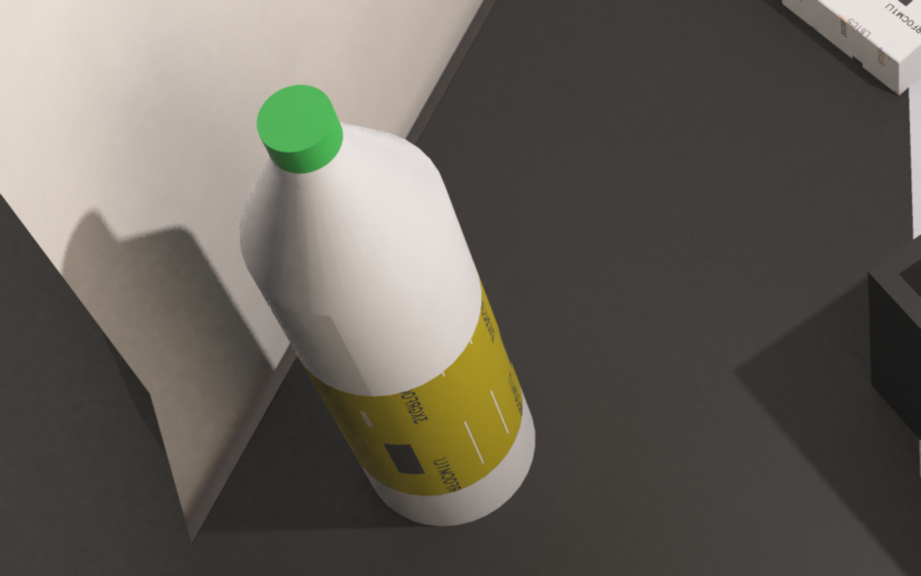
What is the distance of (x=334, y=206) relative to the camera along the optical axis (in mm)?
814

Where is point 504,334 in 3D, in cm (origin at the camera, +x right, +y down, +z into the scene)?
(2.3, 2.4, 108.7)

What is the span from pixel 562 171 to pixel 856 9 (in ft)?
0.577

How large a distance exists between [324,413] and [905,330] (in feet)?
1.020

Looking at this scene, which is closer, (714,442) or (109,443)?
(109,443)

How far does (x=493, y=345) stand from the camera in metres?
0.950

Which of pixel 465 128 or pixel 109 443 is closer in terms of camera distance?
pixel 109 443

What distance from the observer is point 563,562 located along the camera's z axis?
3.358 ft

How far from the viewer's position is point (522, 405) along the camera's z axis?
102.0cm

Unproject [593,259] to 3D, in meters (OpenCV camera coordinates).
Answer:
(0.070, -0.015, 1.098)

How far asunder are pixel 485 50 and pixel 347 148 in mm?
376

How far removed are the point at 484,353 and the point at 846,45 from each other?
1.018 feet

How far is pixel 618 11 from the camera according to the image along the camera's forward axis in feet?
3.832

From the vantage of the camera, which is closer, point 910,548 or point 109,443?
point 109,443

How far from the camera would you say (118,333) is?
968mm

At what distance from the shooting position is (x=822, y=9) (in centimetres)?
111.2

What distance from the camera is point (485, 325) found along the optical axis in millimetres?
930
